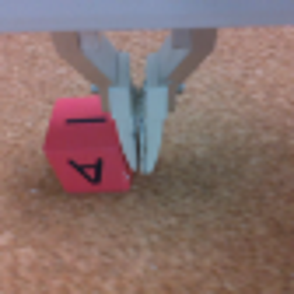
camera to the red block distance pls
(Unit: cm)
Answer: 22.5 cm.
